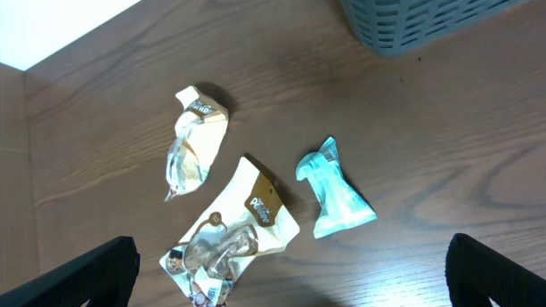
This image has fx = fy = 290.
Of the spot at (498,153) and the spot at (2,218), the one sitting further away is the spot at (2,218).
Of the spot at (191,271) and the spot at (527,98), the shallower in depth is the spot at (527,98).
Between the spot at (540,119) and the spot at (112,28), the one more in the foreground is the spot at (540,119).
Measured in 3D, the distance from the spot at (191,271) to the spot at (2,218) is 16.9 in.
Relative to the camera, the spot at (13,269) sits at a depth of 21.9 in.
